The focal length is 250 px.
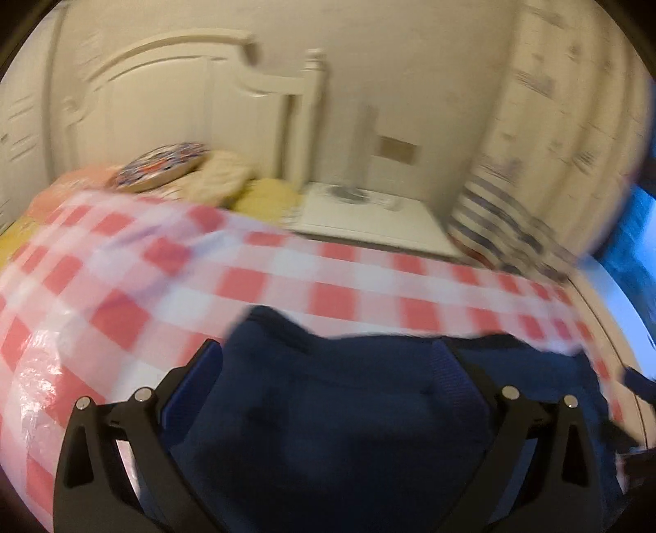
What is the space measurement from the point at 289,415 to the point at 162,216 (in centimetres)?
32.1

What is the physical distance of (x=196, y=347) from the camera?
0.721ft

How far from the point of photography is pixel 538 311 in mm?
350

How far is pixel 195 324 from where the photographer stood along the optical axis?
0.239 metres

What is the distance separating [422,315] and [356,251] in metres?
0.144

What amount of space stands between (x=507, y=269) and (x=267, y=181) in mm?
912

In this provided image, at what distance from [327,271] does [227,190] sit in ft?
1.872

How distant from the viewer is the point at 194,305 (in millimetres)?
258

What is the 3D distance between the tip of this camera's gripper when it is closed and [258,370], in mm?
77

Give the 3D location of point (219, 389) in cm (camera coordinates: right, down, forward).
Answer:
(-7.6, 8.5, 15.4)

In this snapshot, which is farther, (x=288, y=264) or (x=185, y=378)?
(x=288, y=264)

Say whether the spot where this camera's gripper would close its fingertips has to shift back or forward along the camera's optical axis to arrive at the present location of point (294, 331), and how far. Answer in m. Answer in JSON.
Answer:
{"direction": "forward", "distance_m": 0.075}

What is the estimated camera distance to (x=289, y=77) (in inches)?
28.55

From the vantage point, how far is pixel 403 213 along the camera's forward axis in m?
0.915

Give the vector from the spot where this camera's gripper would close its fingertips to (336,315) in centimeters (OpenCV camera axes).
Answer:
(1.2, 1.9, 15.7)

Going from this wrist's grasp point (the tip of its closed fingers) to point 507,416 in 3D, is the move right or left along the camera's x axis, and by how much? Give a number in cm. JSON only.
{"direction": "right", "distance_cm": 5.3}

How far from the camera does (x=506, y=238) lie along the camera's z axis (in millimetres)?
692

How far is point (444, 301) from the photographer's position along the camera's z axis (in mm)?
335

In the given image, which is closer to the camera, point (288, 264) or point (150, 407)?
point (150, 407)

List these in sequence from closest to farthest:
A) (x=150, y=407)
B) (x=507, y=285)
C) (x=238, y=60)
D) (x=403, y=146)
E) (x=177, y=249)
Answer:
(x=150, y=407) → (x=177, y=249) → (x=507, y=285) → (x=238, y=60) → (x=403, y=146)

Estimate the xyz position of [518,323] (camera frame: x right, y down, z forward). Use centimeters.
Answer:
(31.2, 8.9, 31.9)

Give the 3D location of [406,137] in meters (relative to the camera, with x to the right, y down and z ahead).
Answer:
(0.324, -0.537, 0.897)

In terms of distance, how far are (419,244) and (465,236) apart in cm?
20.6

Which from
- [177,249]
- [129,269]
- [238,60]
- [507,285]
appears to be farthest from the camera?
[238,60]

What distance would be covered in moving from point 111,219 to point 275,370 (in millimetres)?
324

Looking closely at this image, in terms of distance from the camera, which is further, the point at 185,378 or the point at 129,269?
the point at 129,269

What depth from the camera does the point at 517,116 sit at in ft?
1.772
